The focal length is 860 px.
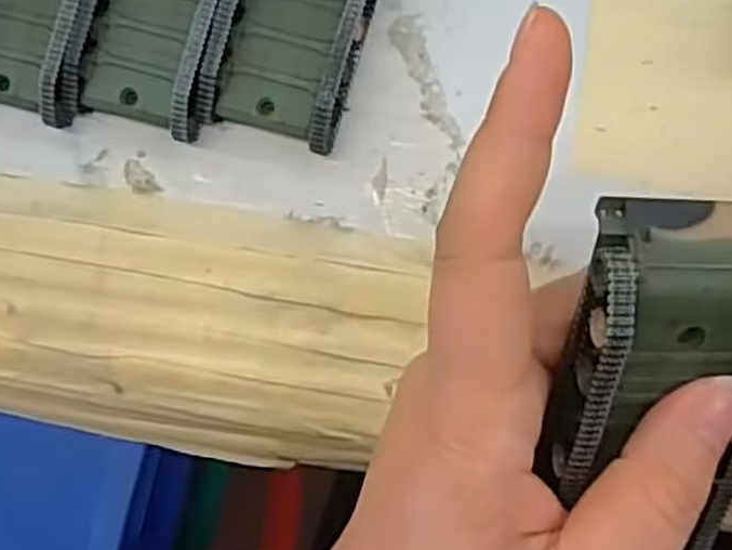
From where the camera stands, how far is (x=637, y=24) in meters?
0.260

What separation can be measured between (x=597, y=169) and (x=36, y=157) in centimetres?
18.3

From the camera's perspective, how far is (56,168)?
28.7cm

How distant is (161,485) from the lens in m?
0.448

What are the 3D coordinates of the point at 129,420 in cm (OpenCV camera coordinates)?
(-7.5, 4.6, 28.3)

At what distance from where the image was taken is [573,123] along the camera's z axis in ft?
0.849

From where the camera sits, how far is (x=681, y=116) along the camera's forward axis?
0.839 ft

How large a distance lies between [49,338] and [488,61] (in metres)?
0.164

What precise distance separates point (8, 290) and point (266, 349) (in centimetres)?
8.7

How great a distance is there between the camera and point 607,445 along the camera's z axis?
183 millimetres

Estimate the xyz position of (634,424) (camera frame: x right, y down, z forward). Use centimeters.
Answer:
(5.7, 3.2, 18.4)

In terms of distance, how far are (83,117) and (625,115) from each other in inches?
6.94

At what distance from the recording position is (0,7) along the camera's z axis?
281mm

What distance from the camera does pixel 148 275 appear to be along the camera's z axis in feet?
0.893

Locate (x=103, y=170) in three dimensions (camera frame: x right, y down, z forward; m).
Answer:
(-0.086, -0.035, 0.285)

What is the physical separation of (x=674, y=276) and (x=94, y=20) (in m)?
0.198

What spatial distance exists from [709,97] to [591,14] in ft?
0.145

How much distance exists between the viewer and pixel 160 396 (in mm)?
273
